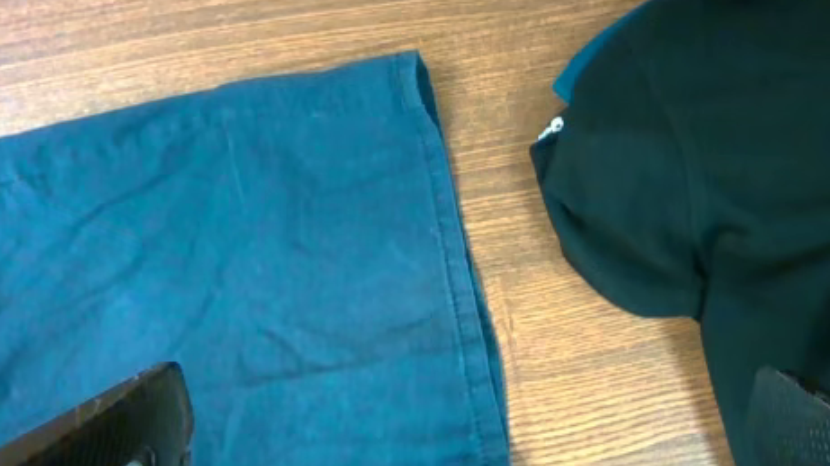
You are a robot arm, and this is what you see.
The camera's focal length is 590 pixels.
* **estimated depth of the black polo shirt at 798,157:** 30.4 centimeters
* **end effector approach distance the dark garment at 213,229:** 20.2 centimeters
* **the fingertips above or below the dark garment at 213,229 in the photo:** below
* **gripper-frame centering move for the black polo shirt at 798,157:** right 16.4 centimeters; down 4.5 centimeters
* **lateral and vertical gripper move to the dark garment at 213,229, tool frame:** left 14.7 centimeters; down 8.4 centimeters
